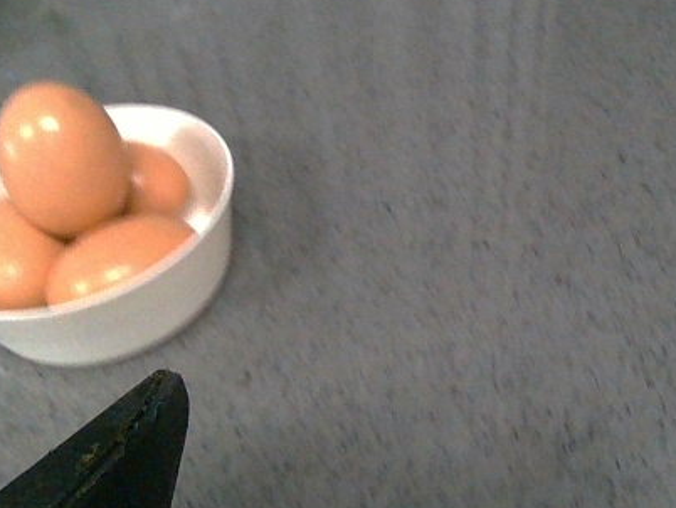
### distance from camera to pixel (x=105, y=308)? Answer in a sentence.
From where the picture was taken, pixel (x=105, y=308) is about 22 cm away.

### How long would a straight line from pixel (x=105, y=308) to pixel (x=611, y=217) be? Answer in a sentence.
As the crow flies, pixel (x=105, y=308) to pixel (x=611, y=217) is 20 cm.

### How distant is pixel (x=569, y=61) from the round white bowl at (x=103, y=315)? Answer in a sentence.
The straight-line distance between the round white bowl at (x=103, y=315) and pixel (x=569, y=61) is 29 cm.

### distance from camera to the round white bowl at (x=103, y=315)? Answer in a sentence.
Relative to the camera, the round white bowl at (x=103, y=315) sits at a depth of 22 cm.

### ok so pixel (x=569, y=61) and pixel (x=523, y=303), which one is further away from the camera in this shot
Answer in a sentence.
In terms of distance to the camera, between pixel (x=569, y=61) and pixel (x=523, y=303) the larger belongs to pixel (x=569, y=61).

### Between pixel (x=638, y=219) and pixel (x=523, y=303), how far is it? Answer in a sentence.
The estimated distance from pixel (x=638, y=219) to pixel (x=523, y=303) is 7 cm.

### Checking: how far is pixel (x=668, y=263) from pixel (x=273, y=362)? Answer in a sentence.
Between pixel (x=668, y=263) and pixel (x=273, y=362), the distance is 16 cm.

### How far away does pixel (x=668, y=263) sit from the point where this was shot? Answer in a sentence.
The z-distance from the camera to pixel (x=668, y=263) is 26 cm.

